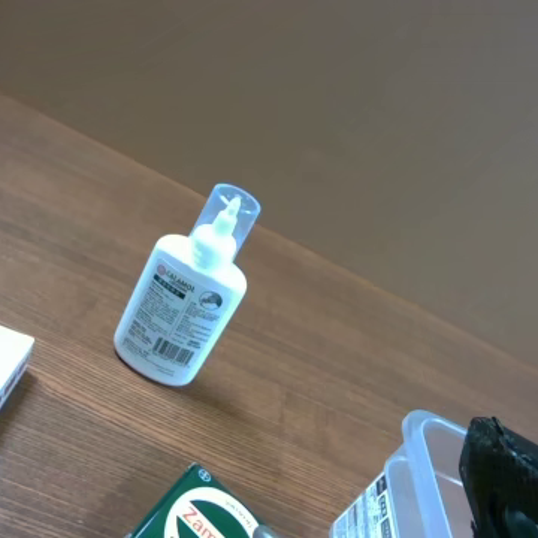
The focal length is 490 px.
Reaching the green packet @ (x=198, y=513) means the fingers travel 0.016 m to the left, 0.140 m down and 0.090 m forward.
